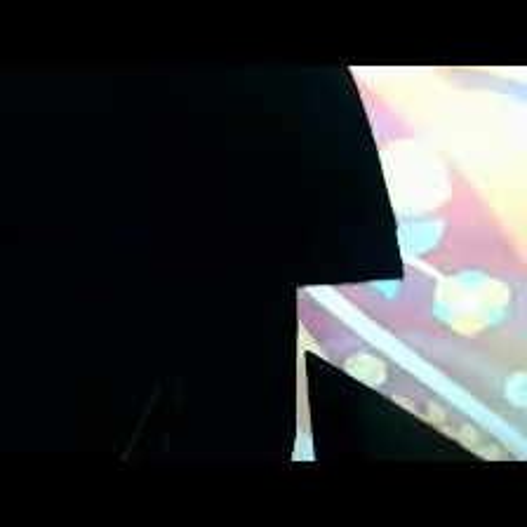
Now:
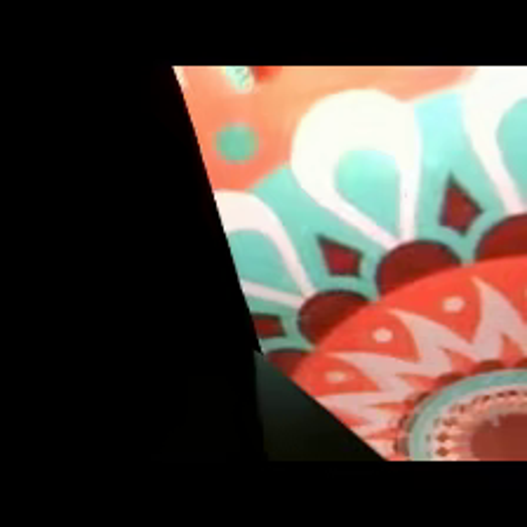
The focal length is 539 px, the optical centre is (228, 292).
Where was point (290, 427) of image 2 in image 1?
on the gripper
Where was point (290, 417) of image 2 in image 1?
on the gripper
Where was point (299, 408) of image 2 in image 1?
on the gripper
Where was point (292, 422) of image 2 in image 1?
on the gripper
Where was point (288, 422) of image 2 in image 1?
on the gripper
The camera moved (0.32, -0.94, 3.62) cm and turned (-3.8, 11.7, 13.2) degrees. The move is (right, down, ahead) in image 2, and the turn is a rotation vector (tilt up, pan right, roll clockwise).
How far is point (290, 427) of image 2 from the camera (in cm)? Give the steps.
Same point in image 1: it moves with the camera, so can't triangulate
Depth by eye ≈ 11.2 cm
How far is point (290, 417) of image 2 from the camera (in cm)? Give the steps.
Same point in image 1: it moves with the camera, so can't triangulate
Depth by eye ≈ 11.7 cm
